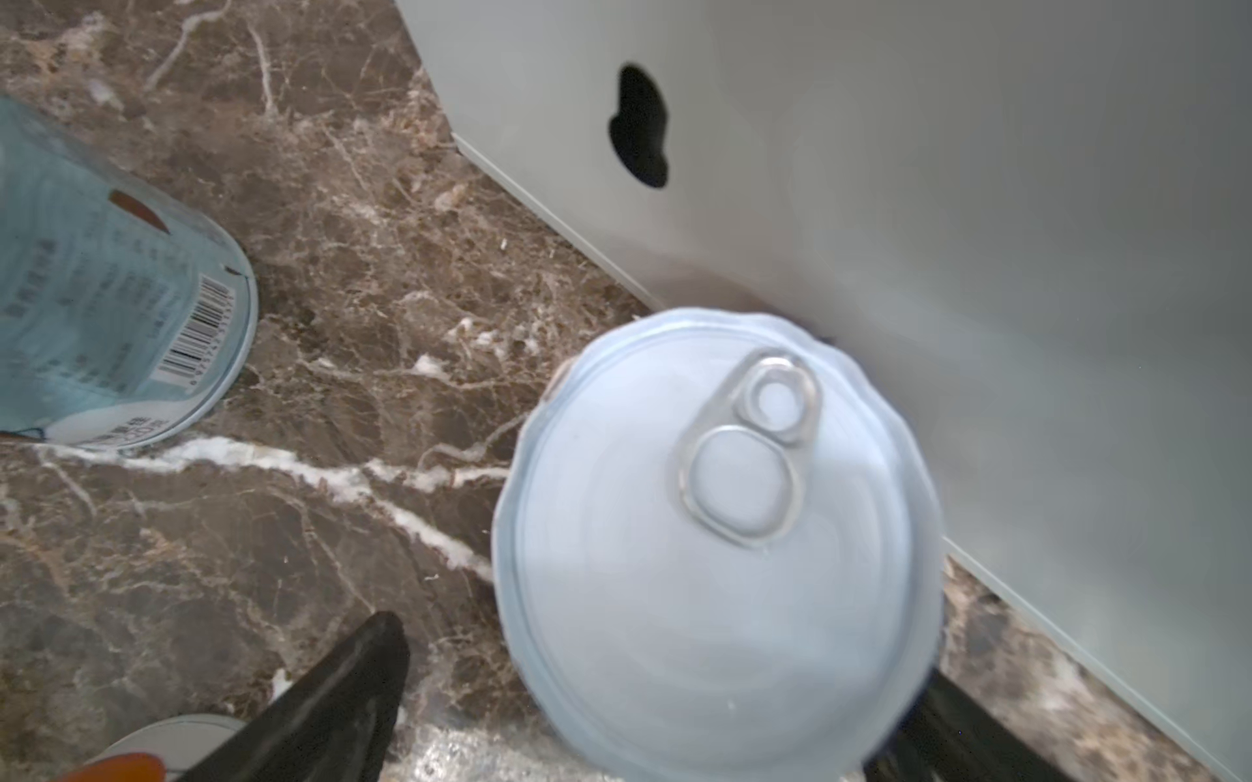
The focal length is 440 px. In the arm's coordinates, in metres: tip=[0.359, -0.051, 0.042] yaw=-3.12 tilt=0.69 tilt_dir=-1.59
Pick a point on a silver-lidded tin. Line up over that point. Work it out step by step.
Silver-lidded tin: pixel (718, 541)
Where the gripper would land: (617, 644)
Gap right in the image ≈ 0.015 m
Gap up in the image ≈ 0.022 m
Image right, in the arm's axes = (cos(yaw), sin(yaw)) = (cos(-3.12), sin(-3.12)) = (-1.000, -0.022)
Image up, in the arm's axes = (-sin(yaw), cos(yaw)) = (0.022, -1.000)
Move = gap right × image right + gap up × image up = 0.015 × (-1.000, -0.022) + 0.022 × (0.022, -1.000) = (-0.015, -0.022) m
New position = tip + move = (0.359, -0.051) + (-0.015, -0.022) = (0.344, -0.073) m
Distance to move = √((-0.015)² + (-0.022)²) = 0.027 m
Lined up before the move (within 0.02 m)? 0.027 ≥ 0.02, so no
